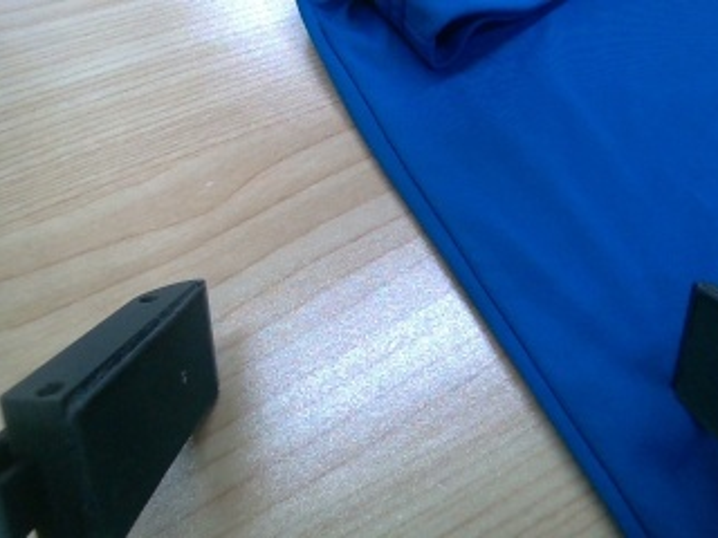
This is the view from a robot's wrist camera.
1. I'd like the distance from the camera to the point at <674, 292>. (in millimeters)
102
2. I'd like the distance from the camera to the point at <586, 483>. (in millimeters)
86
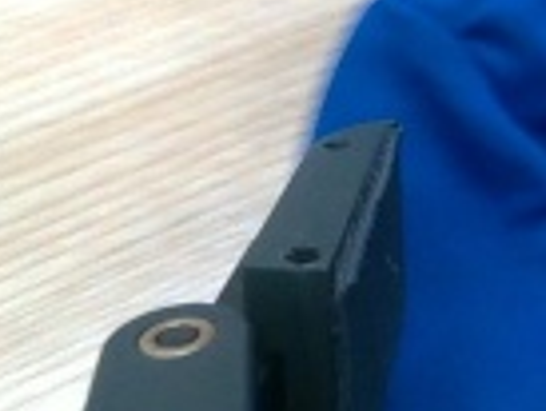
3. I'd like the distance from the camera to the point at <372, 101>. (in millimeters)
113
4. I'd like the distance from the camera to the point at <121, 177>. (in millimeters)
139
